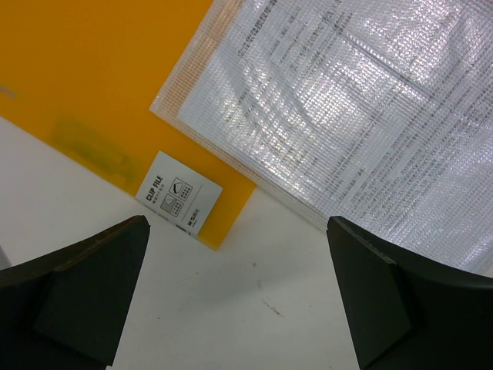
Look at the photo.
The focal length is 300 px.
Q: lateral offset of the small white printed label from the end effector's fingertips. No need to be exact.
Answer: Left 55mm.
Teleop check — nudging the hand 38mm forward, would it still be short of the small white printed label? Write 1 for yes and 0 for no.
Answer: 1
